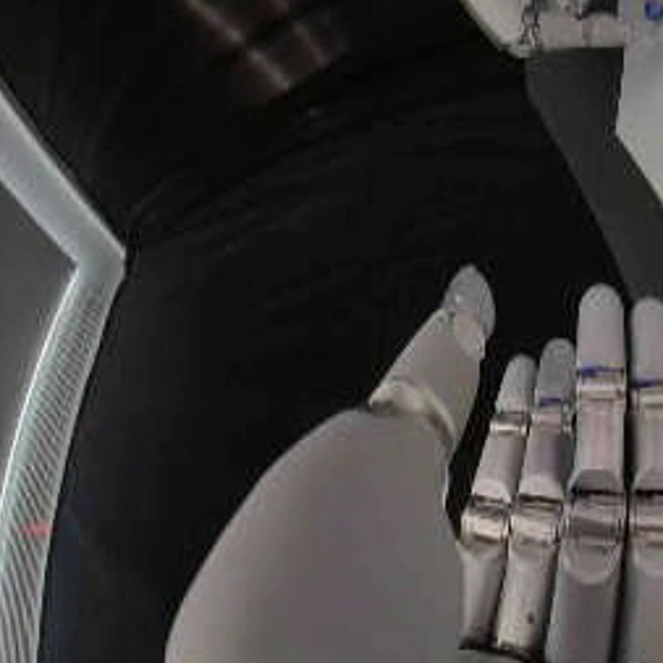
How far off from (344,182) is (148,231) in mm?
1115

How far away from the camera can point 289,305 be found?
100.5 centimetres

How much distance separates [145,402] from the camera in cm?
123.4

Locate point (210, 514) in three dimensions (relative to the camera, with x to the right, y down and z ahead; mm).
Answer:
(-330, 362, 871)

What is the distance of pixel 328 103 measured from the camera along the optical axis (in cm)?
115.8

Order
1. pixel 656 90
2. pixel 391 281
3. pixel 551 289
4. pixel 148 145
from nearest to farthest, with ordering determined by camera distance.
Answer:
pixel 656 90
pixel 551 289
pixel 391 281
pixel 148 145

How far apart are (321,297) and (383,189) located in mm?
307

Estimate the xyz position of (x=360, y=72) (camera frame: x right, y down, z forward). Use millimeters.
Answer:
(57, -661, 1066)

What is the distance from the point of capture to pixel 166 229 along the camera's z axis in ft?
5.526

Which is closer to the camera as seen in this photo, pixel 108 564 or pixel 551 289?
pixel 551 289

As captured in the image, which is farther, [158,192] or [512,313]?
[158,192]

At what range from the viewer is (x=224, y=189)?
1475 millimetres

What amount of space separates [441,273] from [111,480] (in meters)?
1.275

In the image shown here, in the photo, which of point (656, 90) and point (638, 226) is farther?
point (638, 226)

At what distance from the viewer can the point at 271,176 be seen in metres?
1.341

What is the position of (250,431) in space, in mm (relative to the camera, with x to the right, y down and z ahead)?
(-212, 194, 902)

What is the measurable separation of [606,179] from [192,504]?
3.483ft

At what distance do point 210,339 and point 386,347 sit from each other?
2.027ft

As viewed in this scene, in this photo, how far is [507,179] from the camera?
2.685ft

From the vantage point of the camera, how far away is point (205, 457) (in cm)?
95.9

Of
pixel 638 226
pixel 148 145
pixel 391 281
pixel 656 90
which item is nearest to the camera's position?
pixel 656 90

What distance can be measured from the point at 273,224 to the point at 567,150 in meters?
0.917

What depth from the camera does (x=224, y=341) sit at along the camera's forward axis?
3.612 feet
